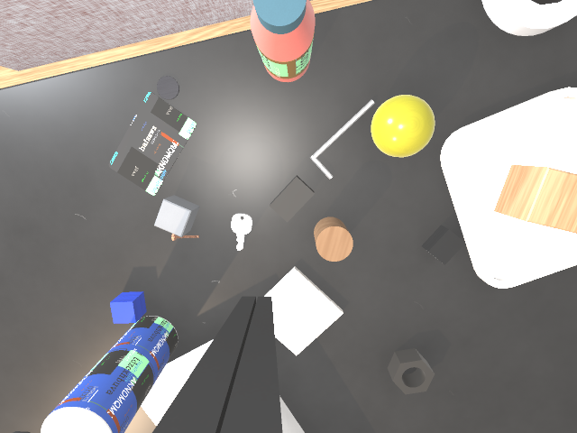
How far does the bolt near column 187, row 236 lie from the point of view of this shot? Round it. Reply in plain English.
It's 0.33 metres away.
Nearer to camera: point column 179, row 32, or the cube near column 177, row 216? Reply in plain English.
The cube near column 177, row 216 is closest.
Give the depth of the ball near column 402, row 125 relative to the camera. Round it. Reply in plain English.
I'd estimate 0.25 metres.
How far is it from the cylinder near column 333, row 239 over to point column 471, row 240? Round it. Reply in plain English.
They're about 0.14 metres apart.
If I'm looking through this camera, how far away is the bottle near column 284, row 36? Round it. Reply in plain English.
Estimated at 0.20 metres.
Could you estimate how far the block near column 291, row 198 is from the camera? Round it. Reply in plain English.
I'd say 0.30 metres.
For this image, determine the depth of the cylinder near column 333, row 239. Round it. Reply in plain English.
0.28 metres.
